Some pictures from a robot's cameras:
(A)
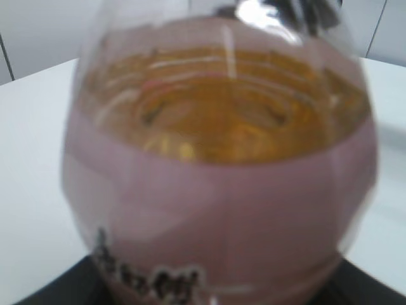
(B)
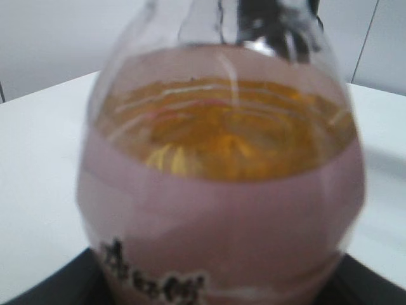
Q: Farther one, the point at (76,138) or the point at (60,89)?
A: the point at (60,89)
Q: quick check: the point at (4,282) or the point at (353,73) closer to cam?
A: the point at (4,282)
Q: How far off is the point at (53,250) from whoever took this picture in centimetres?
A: 22.2 cm
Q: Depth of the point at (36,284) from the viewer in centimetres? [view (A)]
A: 19.0 cm
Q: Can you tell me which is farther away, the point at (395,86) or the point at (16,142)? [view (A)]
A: the point at (395,86)
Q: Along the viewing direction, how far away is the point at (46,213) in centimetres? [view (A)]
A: 23.3 cm
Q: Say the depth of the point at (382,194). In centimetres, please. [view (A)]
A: 27.2 cm
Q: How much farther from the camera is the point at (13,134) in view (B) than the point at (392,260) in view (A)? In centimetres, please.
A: 12.0 cm
